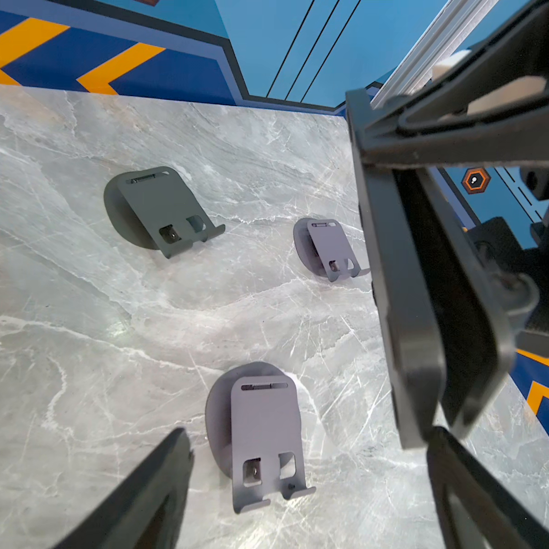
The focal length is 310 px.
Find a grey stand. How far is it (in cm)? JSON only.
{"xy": [251, 408], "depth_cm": 23.6}
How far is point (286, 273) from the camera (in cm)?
34.0
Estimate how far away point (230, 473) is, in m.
0.224
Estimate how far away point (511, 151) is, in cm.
7.5
